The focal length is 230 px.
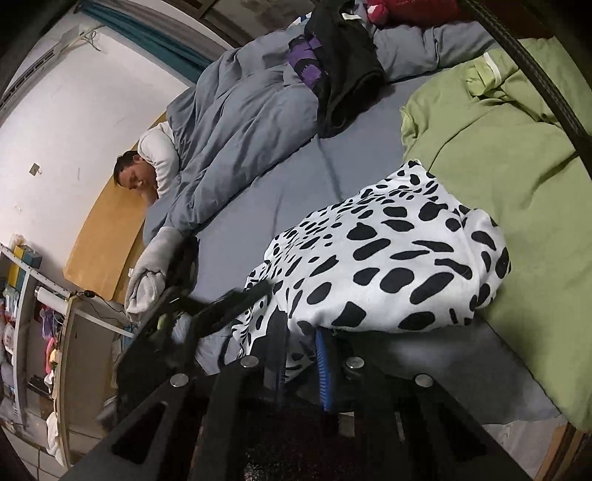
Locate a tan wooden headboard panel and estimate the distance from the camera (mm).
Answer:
(99, 244), 854 mm

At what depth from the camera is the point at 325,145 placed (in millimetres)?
383

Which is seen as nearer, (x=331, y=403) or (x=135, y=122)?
(x=331, y=403)

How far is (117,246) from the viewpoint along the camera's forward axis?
94.1cm

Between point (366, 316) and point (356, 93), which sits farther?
point (356, 93)

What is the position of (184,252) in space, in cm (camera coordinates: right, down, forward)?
(-28.5, 0.0, 53.9)

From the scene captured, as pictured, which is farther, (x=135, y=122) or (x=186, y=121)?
(x=135, y=122)

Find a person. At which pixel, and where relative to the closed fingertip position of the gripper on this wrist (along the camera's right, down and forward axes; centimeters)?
(147, 166), offset (-74.6, -47.3, 78.6)

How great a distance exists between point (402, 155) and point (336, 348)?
0.870 feet

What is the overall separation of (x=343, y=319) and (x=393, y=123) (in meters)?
0.330

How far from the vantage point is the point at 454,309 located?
8.8 cm

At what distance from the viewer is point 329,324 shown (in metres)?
0.105

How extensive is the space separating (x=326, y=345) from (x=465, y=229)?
105 mm

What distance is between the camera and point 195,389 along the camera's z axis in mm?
66

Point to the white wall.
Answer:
(74, 110)

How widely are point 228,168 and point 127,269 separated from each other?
0.963 meters

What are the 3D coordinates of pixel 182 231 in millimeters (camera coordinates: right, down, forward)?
(-326, -62, 598)

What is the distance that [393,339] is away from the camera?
17.0 centimetres

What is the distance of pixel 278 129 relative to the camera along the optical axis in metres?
0.408

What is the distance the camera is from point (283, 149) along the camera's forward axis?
43.2 centimetres
